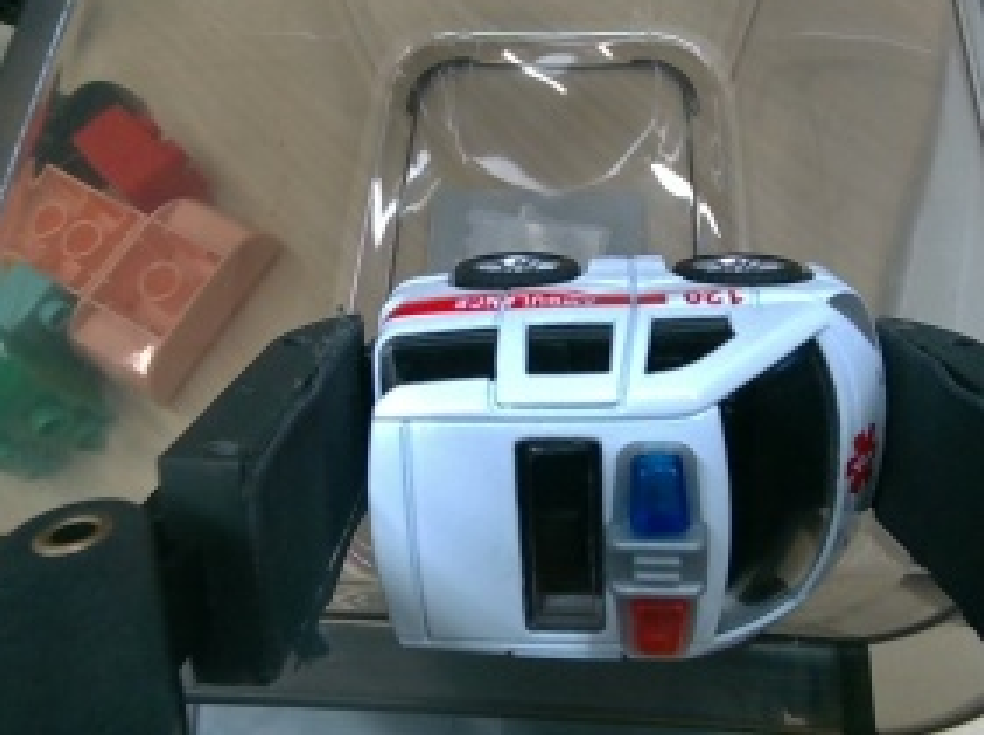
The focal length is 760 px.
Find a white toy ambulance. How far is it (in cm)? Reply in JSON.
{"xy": [628, 411], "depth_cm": 7.3}
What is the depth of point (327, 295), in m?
0.25
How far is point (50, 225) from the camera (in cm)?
12.6
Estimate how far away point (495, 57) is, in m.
0.28
